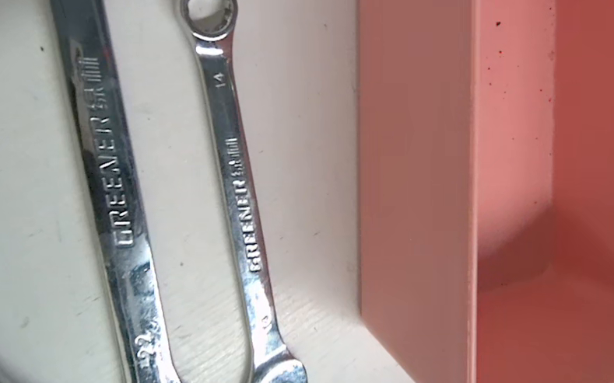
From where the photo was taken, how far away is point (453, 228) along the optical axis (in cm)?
17.9

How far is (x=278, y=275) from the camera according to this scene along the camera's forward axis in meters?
0.233

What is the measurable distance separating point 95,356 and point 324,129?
11.7 cm

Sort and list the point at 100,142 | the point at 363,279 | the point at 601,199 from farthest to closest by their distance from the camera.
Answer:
the point at 601,199
the point at 363,279
the point at 100,142

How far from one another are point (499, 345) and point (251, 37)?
174mm

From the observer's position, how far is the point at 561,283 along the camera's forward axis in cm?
29.6

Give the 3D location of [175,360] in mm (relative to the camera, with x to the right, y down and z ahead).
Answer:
(-49, 59, 221)

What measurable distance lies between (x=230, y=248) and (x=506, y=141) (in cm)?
16.0

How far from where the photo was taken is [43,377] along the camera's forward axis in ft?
0.661

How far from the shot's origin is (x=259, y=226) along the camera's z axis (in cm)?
22.3

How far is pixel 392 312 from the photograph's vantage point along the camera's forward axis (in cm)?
22.7

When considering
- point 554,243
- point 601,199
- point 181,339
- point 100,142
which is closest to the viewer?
point 100,142

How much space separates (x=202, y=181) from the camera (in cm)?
21.2

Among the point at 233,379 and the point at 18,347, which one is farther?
the point at 233,379

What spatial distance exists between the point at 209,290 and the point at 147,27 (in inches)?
3.86

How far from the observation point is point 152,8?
19.2cm

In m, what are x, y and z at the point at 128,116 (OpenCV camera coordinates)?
(-0.063, -0.026, 0.197)

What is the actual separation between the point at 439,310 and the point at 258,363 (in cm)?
8.3

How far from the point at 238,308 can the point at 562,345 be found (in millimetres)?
151

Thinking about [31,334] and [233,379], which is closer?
[31,334]

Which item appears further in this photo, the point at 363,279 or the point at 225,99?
the point at 363,279

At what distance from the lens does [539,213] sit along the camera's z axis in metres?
0.297

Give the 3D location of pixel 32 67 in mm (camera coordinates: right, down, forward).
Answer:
(-88, -39, 181)
